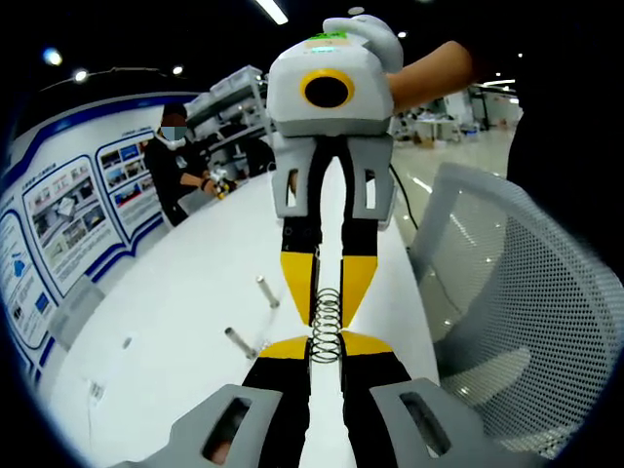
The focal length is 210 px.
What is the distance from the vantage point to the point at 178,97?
209.9cm

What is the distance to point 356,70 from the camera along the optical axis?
0.248 feet

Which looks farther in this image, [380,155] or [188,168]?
[188,168]

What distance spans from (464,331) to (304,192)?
0.810 ft

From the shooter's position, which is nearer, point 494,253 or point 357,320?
point 494,253

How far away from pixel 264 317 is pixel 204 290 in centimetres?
20.2

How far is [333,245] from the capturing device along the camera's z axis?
1.356 feet

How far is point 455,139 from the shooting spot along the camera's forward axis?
3898mm

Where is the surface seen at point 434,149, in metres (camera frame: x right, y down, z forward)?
(2.531, -1.939, 3.676)

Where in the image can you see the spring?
(327, 327)

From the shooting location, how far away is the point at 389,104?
0.099 metres

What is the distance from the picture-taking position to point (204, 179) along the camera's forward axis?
3.993ft

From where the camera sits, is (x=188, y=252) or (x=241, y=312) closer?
(x=241, y=312)

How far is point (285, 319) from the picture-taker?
28.1 cm

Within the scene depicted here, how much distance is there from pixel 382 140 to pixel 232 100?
281.9cm

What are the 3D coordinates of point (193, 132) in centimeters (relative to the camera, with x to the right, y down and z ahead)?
(-187.6, -160.9, 239.6)

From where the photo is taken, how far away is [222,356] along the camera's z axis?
0.239 metres

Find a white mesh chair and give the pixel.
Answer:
[526, 293]

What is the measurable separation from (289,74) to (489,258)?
0.256 meters
